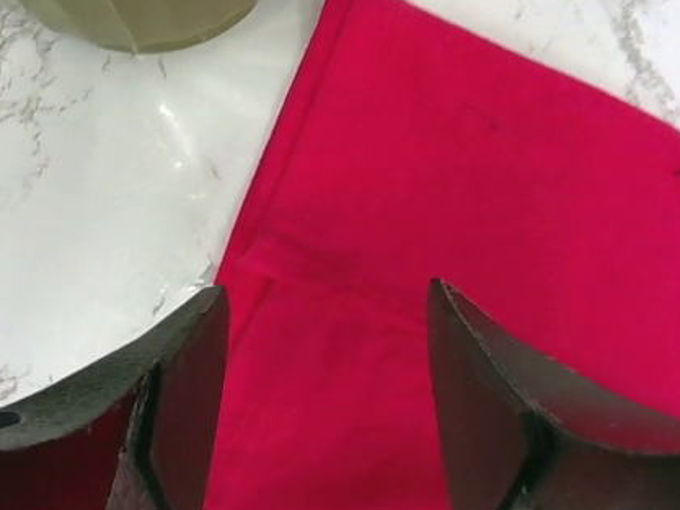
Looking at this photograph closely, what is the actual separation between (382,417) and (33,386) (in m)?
0.126

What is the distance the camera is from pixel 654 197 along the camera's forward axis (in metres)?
0.252

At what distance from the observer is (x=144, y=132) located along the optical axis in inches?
9.52

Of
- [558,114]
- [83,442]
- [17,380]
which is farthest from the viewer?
[558,114]

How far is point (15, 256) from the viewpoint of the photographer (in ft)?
0.767

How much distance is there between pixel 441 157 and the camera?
24.8cm

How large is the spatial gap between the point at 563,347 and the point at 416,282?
61mm

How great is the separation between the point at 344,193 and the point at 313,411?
0.267 feet

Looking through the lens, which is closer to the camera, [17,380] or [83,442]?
[83,442]

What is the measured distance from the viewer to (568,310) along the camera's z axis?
0.245m

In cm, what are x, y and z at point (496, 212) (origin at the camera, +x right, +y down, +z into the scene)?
(6.0, -1.7, 24.7)

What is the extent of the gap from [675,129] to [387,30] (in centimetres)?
12.3

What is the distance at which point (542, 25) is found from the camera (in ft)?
0.850

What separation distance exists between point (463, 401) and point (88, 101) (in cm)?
19.5

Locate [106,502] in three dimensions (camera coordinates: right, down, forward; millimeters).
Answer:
(-26, 27, 71)

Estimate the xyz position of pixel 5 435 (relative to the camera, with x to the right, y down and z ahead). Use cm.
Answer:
(-3.5, 1.9, 6.7)

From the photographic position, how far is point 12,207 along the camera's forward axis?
235 millimetres

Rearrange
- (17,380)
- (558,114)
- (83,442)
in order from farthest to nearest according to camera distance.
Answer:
(558,114)
(17,380)
(83,442)

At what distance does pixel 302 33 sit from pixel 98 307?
0.131 m

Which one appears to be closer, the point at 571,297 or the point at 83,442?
the point at 83,442

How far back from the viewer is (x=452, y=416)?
122mm

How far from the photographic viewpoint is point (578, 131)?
0.253m

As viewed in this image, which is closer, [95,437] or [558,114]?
[95,437]
